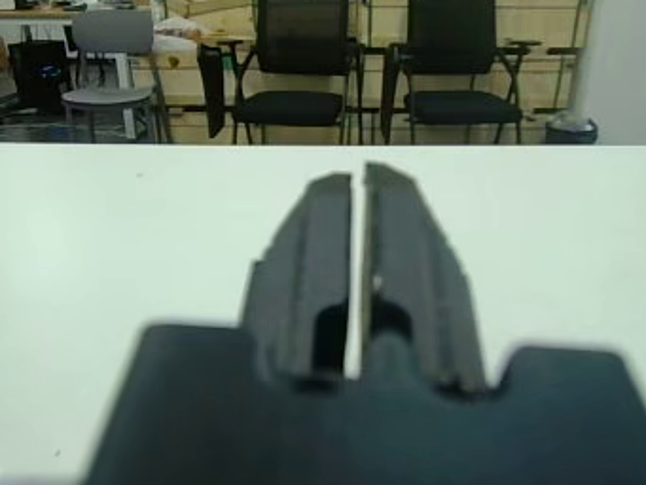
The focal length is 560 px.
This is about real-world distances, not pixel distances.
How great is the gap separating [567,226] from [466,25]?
1734 millimetres

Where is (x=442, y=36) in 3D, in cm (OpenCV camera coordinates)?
(42.8, -73.8, 197.5)

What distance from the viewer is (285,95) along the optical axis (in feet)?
6.717

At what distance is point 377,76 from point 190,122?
2.442 feet

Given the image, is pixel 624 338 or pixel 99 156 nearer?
pixel 624 338

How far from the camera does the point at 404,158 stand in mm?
593

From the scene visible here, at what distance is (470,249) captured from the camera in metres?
0.393

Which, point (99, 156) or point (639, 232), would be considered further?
point (99, 156)

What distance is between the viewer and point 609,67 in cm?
192.2

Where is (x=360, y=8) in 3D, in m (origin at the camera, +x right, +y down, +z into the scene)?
(0.150, -0.927, 2.189)

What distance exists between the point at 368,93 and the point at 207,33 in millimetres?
690

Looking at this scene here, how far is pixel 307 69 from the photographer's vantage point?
2.092m

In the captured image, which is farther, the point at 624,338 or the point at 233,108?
the point at 233,108

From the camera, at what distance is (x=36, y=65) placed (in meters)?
2.965

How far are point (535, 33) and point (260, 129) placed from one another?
107.3 cm

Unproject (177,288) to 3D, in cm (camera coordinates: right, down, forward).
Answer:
(-8.9, 2.8, 34.7)

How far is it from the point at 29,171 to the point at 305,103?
1481mm

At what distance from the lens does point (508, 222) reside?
43.5cm

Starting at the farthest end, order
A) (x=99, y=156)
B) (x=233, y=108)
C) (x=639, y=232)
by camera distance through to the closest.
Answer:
(x=233, y=108) → (x=99, y=156) → (x=639, y=232)

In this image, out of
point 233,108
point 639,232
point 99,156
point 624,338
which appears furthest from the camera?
point 233,108

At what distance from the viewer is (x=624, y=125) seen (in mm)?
1964

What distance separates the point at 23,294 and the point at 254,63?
1.955 m

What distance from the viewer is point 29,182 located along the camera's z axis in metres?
0.531
